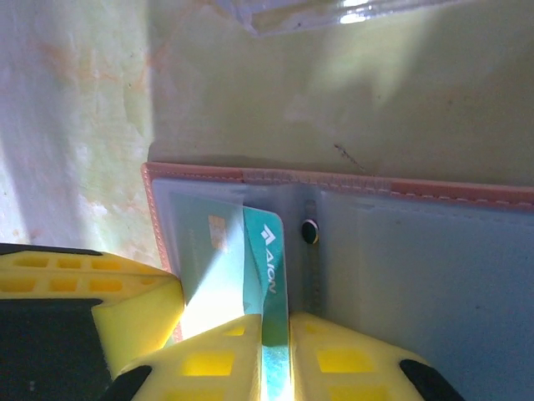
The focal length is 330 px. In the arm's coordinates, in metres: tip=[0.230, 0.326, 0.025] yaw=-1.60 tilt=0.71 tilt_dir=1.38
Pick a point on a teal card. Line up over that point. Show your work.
Teal card: pixel (265, 251)
Going straight down, the gripper lands at: (275, 328)
Error right in the picture ~ -0.003 m
Error up in the picture ~ 0.023 m
Picture right, in the arm's axes = (cos(yaw), sin(yaw)) = (cos(-1.60), sin(-1.60)) = (-0.029, -1.000)
Picture up, in the arm's axes = (-sin(yaw), cos(yaw)) = (1.000, -0.029)
Move = error right * picture right + error up * picture up = -0.003 * (-0.029, -1.000) + 0.023 * (1.000, -0.029) = (0.023, 0.002) m
New position = tip + move = (0.230, 0.326) + (0.023, 0.002) = (0.253, 0.328) m
Distance to move = sqrt(0.023**2 + 0.002**2) = 0.023 m
Lined up before the move (within 0.02 m)? 0.023 >= 0.02, so no
